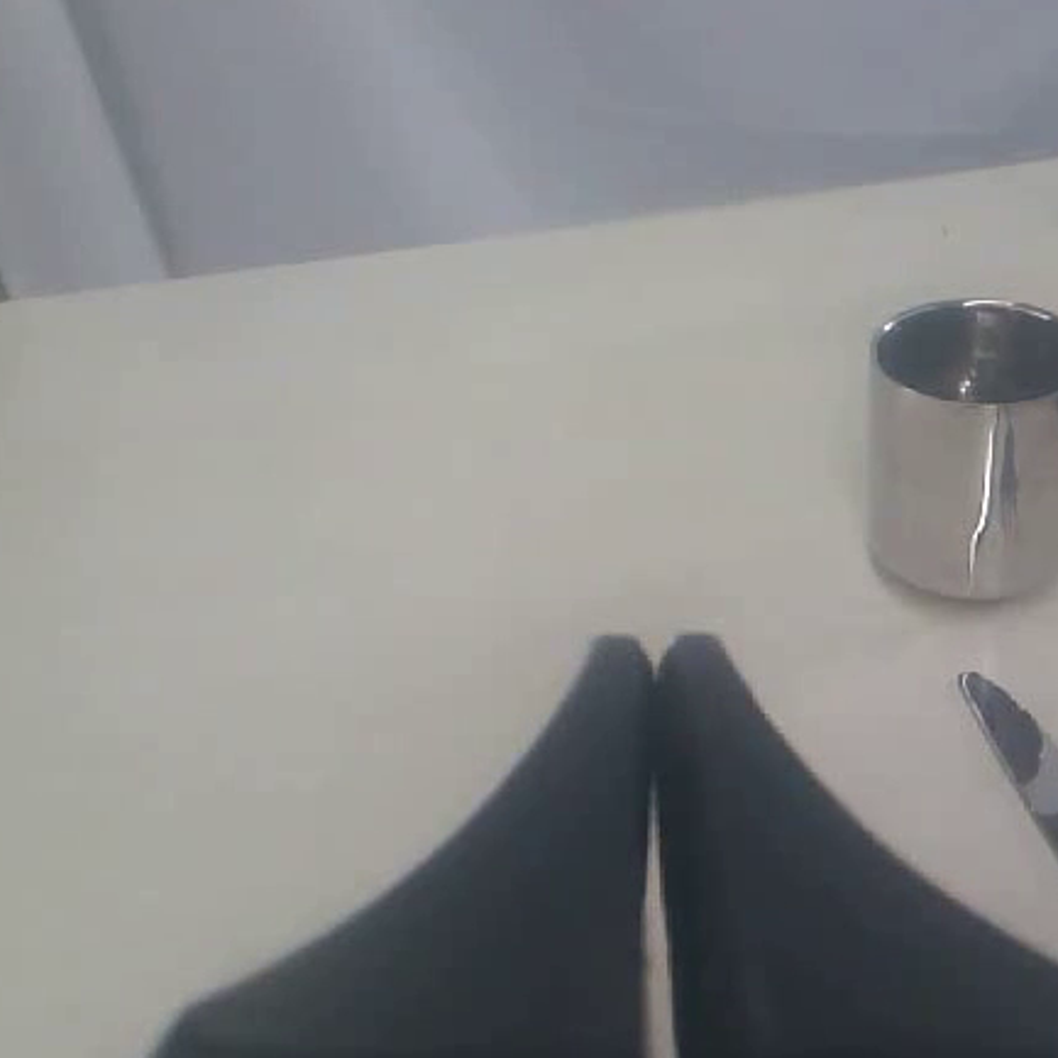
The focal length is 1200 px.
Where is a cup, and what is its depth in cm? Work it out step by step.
Pixel: (968, 455)
Edge pixels: (958, 597), (988, 300)
Size in pixels = sqrt((988 - 958)^2 + (597 - 300)^2) = 299 px
Actual size ≈ 9.4 cm
Depth = focal length * actual size / size in pixels = 1200 * 9.4 / 299 = 37.7 cm
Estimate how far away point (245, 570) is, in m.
0.42
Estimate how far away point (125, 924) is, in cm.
30.6
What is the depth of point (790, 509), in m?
0.43
